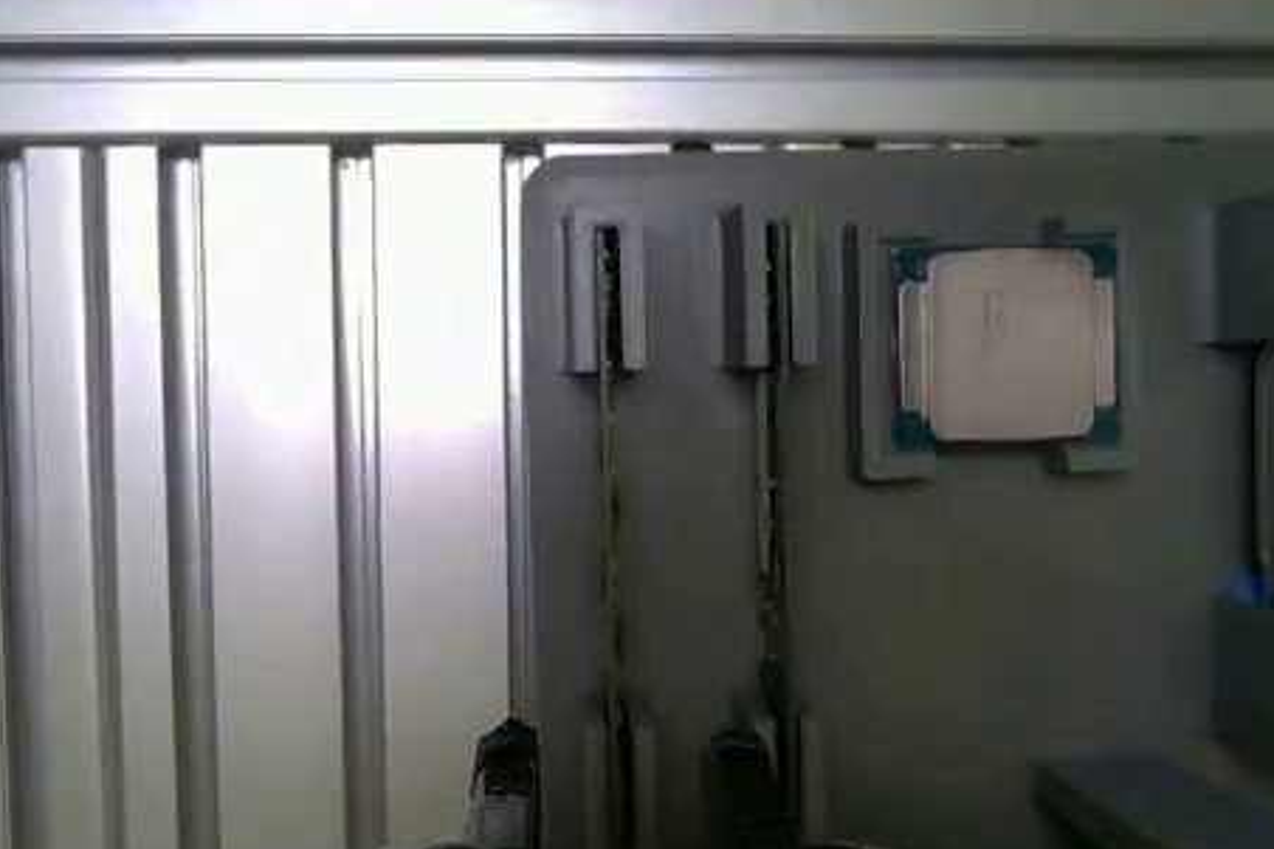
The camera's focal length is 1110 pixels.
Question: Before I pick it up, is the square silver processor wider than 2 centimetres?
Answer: yes

